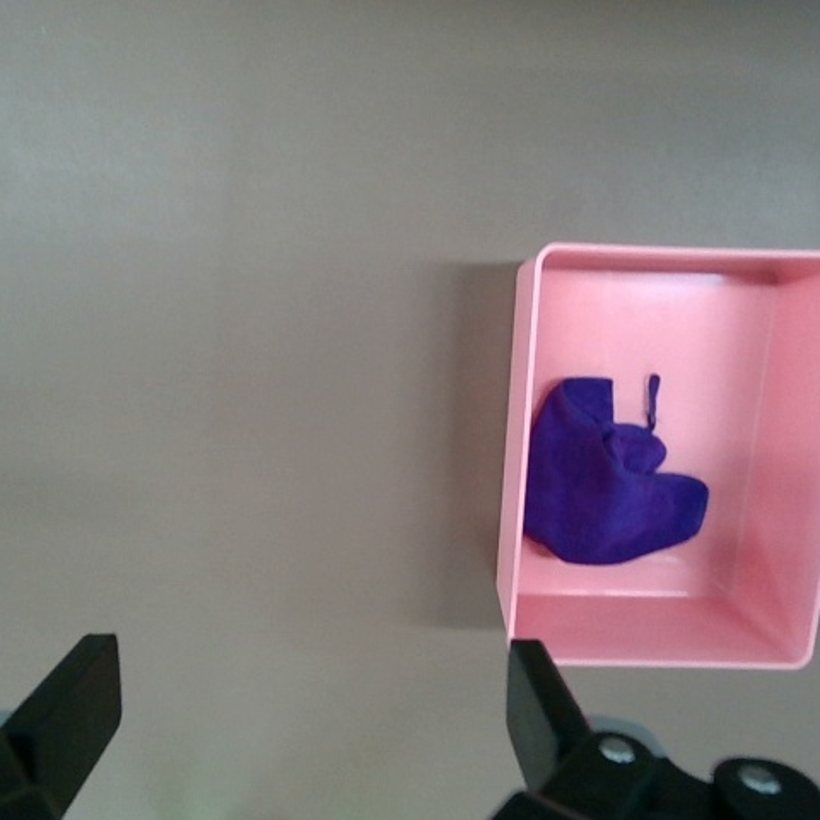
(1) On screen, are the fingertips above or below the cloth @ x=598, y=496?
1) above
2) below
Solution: 2
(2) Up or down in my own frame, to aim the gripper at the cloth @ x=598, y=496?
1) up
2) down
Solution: 2
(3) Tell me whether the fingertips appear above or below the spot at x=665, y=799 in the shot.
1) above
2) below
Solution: 1
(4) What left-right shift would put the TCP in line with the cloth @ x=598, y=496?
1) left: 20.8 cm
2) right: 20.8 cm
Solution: 2
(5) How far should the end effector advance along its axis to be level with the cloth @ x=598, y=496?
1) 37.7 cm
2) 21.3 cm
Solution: 1
